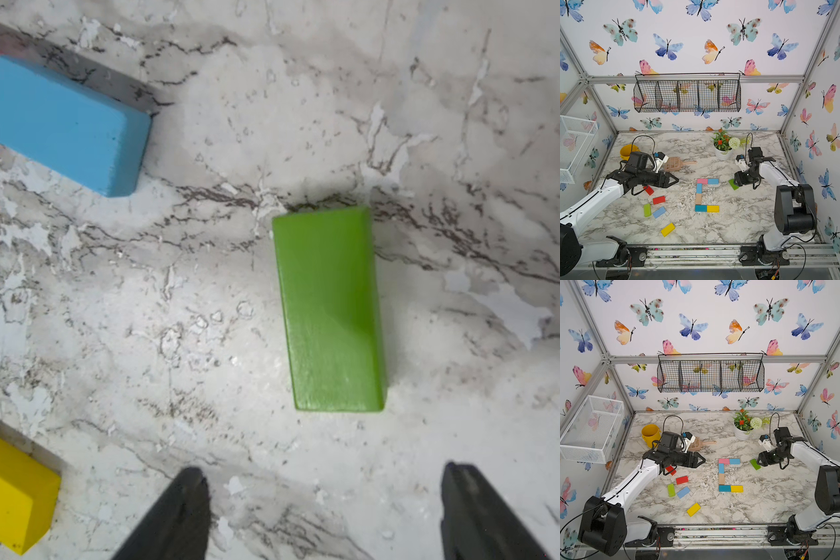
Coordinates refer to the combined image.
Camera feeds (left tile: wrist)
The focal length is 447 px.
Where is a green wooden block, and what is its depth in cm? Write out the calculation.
Position in the image: (331, 307)
Endpoints: (319, 210), (340, 412)
Size in the image = √((340 − 319)² + (412 − 210)²) = 203 px
Physical size ≈ 6.0 cm
Distance = focal length × physical size ÷ size in the image = 447 × 6.0 ÷ 203 = 13.2 cm
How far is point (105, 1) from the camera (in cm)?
15.9
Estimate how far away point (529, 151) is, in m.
0.131
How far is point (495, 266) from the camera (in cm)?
13.8
